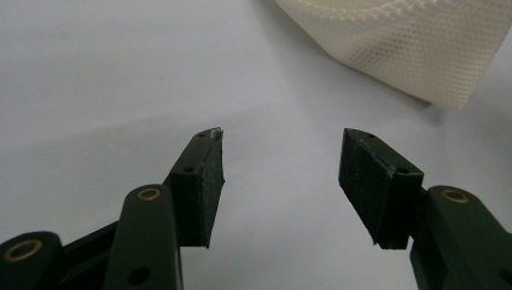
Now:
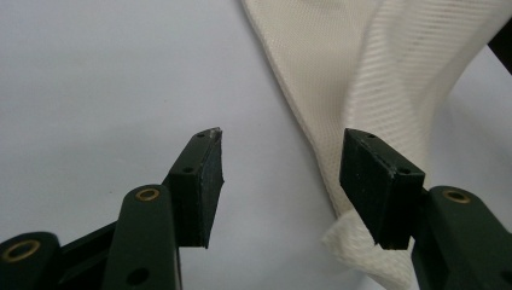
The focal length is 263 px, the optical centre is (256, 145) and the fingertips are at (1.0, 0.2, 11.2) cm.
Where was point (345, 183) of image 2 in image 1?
[346, 182]
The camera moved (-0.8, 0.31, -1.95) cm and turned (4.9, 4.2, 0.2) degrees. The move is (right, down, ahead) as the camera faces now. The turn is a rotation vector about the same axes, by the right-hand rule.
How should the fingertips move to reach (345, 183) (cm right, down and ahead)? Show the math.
Same point in image 1: (346, 182)
Lens distortion: small
Corrected for the turn = (346, 182) rotated by (-4.9, -4.2, -0.2) degrees = (326, 204)
Parallax in y = 204 − 183 = 21 px
Pixels from centre = 204 − 145 = 59 px
Depth = (focal length × move down − pixels from centre × move ahead) ÷ parallax = (263 × 0.31 − 59 × (-1.95)) ÷ 21 = (81.53 − (-115.05)) ÷ 21 = 196.58 ÷ 21 = 9.4 cm
Right of the camera = (x − centre x) × depth ÷ focal length = (345 − 256) × 9.4 ÷ 263 = 3.2 cm
Down from the camera = (y − centre y) × depth ÷ focal length = (183 − 145) × 9.4 ÷ 263 = 1.4 cm
Offset = (right, down, depth) − fingertips = (3.2, 1.4, 9.4) − (1.0, 0.2, 11.2) = (2.2, 1.2, -1.8) cm
Between the fingers? maybe
